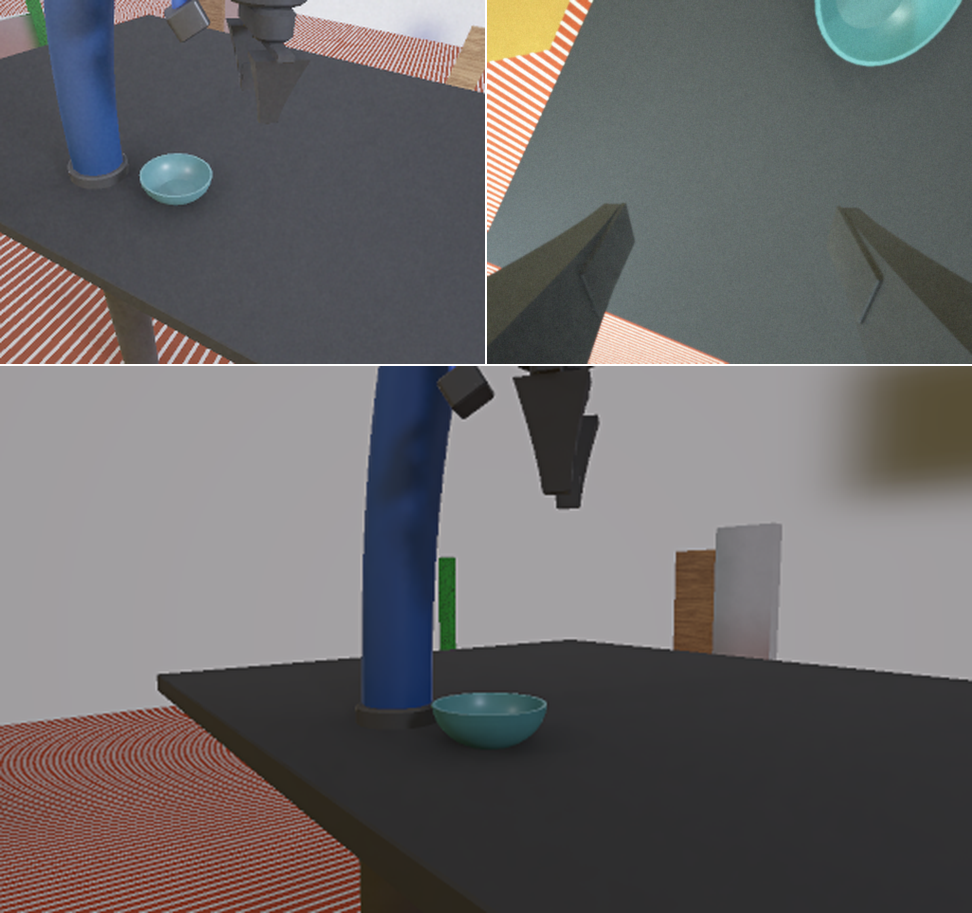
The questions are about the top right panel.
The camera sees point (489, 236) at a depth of 0.384 m.
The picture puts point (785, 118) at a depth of 0.280 m.
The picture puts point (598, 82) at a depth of 0.264 m.
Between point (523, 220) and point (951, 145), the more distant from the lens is point (523, 220).
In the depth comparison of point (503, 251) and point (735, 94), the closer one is point (735, 94).
